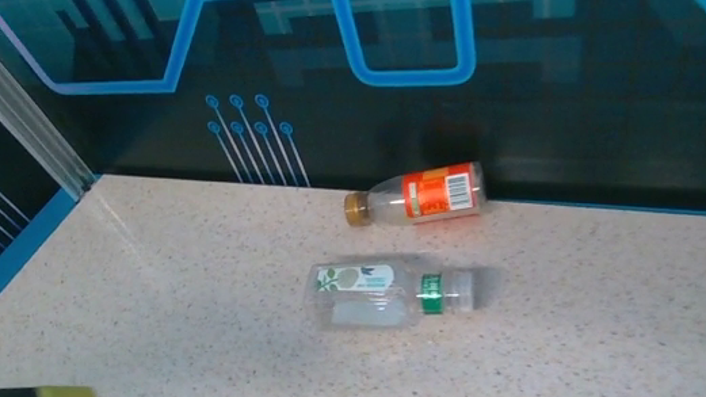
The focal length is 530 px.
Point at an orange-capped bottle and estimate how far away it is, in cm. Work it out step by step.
Location: (447, 193)
Endpoints: (345, 208), (483, 186)
Apparent span = √((483 − 345)² + (208 − 186)²) = 140 px
True span ≈ 15.6 cm
Depth = focal length × true span / apparent span = 530 × 15.6 / 140 = 59.1 cm
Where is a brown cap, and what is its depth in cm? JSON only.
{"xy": [357, 213], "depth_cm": 60.5}
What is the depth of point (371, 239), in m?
0.622
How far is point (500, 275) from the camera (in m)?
0.550
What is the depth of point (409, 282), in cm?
50.4
